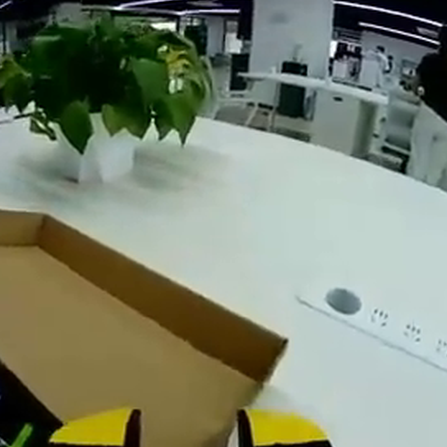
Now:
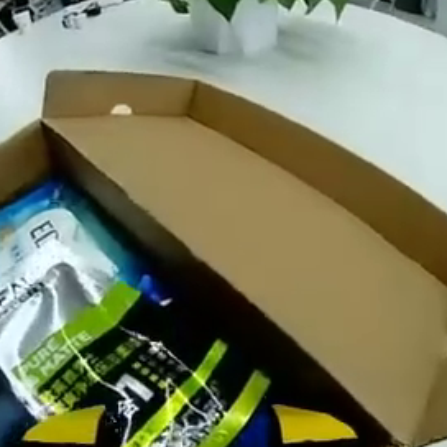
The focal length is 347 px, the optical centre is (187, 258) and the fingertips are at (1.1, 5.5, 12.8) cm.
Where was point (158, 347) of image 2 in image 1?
out of view
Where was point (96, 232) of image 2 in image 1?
out of view
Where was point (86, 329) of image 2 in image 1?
out of view
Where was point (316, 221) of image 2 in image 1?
[120, 335]
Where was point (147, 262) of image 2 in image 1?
out of view
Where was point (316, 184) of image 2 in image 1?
[133, 304]
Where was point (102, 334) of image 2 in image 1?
out of view
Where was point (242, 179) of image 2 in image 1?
[63, 304]
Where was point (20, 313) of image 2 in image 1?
out of view
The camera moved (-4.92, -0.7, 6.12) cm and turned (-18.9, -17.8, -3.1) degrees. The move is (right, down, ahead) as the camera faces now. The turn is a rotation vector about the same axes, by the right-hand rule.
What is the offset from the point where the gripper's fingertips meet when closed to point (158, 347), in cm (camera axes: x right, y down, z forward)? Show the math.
In image 1: out of view, so can't triangulate
Estimated depth ≈ 15.1 cm
Right of the camera = (x - centre x) * depth / focal length = (158 - 187) * 15.1 / 347 = -1.3 cm
Down from the camera = (y - centre y) * depth / focal length = (347 - 258) * 15.1 / 347 = 3.9 cm
Offset = (right, down, depth) - fingertips = (-1.3, 3.9, 15.1) - (1.1, 5.5, 12.8) = (-2.4, -1.6, 2.3) cm
Between the fingers? no
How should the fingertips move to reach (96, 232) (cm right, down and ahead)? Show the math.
In image 1: out of view, so can't triangulate
Estimated depth ≈ 22.1 cm
Right of the camera ≈ -6.0 cm
Down from the camera ≈ -1.7 cm
Offset = (right, down, depth) - fingertips = (-6.0, -1.7, 22.1) - (1.1, 5.5, 12.8) = (-7.1, -7.2, 9.3) cm
Between the fingers? no
